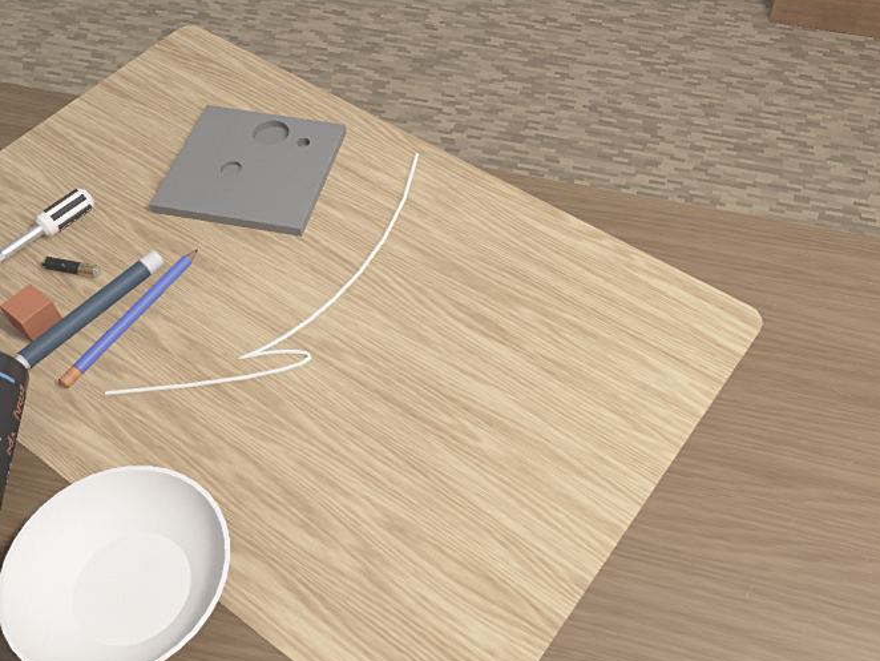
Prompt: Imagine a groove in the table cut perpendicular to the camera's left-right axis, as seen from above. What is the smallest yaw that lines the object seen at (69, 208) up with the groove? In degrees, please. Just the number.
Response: 44

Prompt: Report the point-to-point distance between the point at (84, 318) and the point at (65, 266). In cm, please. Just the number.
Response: 5.9

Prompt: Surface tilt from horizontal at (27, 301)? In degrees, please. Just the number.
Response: 0

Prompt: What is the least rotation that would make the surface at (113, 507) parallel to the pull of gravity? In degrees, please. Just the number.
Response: 43

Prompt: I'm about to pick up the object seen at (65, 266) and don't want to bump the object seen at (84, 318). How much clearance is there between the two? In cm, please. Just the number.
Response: 1.9

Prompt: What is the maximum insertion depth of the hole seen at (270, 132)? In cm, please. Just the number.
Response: 0.7

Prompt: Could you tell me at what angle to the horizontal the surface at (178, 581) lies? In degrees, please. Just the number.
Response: 1

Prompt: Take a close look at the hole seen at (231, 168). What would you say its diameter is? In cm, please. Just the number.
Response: 1.8

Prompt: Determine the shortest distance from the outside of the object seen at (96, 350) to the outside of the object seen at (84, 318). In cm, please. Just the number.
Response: 0.8

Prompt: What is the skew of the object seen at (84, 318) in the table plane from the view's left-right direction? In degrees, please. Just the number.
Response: 50

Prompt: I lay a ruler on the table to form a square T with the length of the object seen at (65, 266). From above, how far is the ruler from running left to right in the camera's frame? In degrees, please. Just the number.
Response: 73

